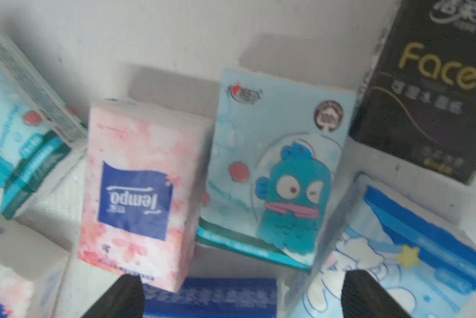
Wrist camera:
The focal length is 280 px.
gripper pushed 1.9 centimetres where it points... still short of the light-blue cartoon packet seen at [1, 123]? yes
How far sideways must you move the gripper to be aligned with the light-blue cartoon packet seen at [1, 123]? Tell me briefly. 9.9 centimetres left or so.
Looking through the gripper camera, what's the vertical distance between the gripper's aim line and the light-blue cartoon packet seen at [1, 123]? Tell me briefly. It's 3.2 centimetres up.
